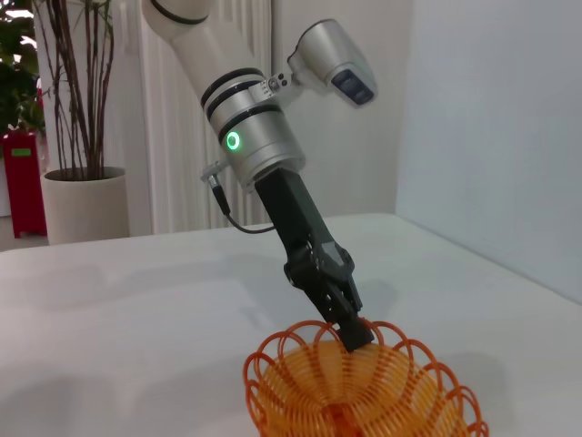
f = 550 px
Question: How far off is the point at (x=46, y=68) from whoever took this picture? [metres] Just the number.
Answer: 2.36

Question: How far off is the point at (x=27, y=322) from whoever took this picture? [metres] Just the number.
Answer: 0.53

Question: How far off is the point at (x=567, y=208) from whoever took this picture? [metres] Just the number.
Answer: 0.60

